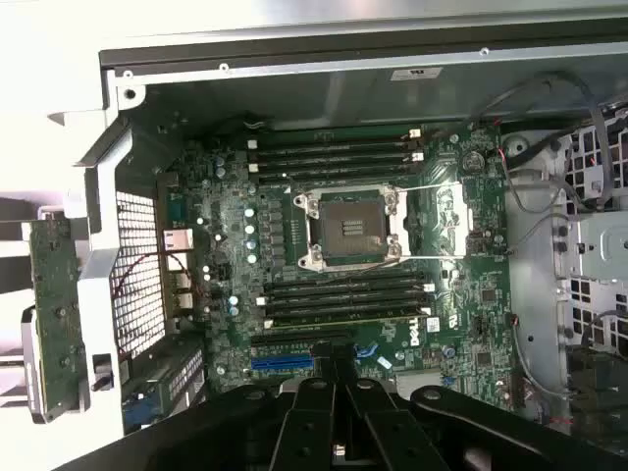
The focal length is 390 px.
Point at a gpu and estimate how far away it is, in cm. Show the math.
Location: (52, 314)
Opposite edges: (50, 219), (66, 410)
Apparent size = √((66 - 50)² + (410 - 219)²) = 192 px
Actual size ≈ 16.0 cm
Distance = focal length · actual size / apparent size = 390 · 16.0 / 192 = 32.5 cm
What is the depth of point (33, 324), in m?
0.286
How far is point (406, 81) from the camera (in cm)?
25.4
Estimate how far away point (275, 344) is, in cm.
34.9
